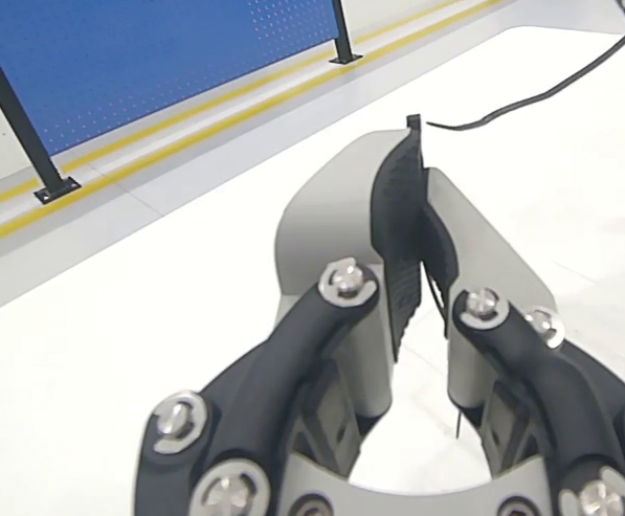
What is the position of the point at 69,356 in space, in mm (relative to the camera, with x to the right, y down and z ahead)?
(-148, 59, 349)

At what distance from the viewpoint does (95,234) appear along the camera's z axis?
1.763 m

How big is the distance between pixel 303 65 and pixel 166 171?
38.51 inches

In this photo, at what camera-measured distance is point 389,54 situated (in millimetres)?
2546

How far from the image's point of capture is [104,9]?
1.815 m

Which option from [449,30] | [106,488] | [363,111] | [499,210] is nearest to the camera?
[106,488]

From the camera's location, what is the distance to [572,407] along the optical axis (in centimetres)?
7.0

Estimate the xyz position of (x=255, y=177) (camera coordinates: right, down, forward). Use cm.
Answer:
(-5.3, -7.6, 48.2)

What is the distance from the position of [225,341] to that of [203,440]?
0.806 feet

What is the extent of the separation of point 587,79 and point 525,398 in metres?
0.528

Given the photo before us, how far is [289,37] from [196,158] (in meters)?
0.776

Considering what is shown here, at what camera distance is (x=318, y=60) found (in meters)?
2.568

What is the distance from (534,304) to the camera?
8.9cm

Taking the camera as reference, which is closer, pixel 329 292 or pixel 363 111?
pixel 329 292

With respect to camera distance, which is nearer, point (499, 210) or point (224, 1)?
point (499, 210)

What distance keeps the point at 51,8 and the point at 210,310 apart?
183.4 centimetres

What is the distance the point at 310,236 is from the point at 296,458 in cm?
4.3

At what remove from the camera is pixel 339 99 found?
2.232m

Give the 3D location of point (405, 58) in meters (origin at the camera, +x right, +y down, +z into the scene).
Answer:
(0.478, -1.052, 2.497)

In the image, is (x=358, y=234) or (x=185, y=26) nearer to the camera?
(x=358, y=234)

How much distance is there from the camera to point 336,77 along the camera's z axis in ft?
8.024

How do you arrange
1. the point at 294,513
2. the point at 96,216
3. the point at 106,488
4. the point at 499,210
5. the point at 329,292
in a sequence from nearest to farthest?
1. the point at 294,513
2. the point at 329,292
3. the point at 106,488
4. the point at 499,210
5. the point at 96,216

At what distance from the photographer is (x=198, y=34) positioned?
6.740 ft
